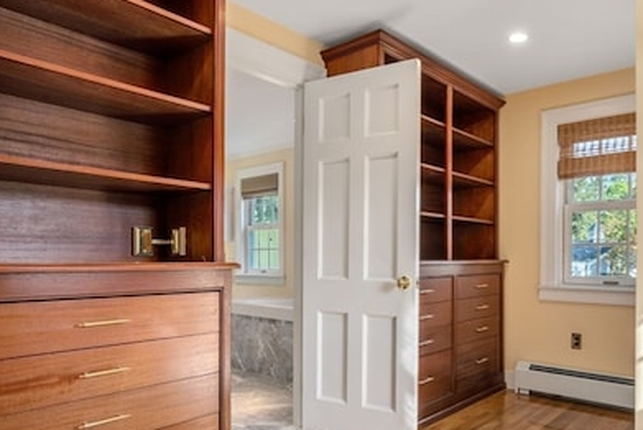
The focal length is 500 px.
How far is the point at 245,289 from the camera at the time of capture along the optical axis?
5971 mm

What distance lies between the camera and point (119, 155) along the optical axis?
2.18m

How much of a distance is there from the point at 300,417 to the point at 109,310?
1603 mm

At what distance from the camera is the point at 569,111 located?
3.65 meters

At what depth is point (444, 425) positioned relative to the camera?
296 centimetres

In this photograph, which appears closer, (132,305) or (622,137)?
(132,305)

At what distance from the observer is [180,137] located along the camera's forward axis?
2.24 metres

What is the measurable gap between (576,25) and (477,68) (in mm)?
788

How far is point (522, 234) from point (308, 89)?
207cm

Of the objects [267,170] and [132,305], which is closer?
[132,305]

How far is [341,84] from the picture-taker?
287cm

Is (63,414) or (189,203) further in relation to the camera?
(189,203)

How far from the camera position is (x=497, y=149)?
13.1 feet

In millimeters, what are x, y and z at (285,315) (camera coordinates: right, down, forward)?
(-293, 860, 4238)

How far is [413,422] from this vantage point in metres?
2.48

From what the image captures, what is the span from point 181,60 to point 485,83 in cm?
242

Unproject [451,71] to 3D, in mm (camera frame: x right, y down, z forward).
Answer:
(921, -995, 3481)

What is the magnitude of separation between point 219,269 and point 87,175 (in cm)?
55

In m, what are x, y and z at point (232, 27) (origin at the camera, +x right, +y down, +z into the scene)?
(-0.44, -0.96, 2.72)

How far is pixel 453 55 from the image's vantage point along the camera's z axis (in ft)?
10.8

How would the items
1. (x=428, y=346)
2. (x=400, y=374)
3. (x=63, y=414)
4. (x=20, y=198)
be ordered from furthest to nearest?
1. (x=428, y=346)
2. (x=400, y=374)
3. (x=20, y=198)
4. (x=63, y=414)

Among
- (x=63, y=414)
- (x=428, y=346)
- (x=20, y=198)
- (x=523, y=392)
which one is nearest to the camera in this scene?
(x=63, y=414)

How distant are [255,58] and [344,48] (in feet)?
1.86
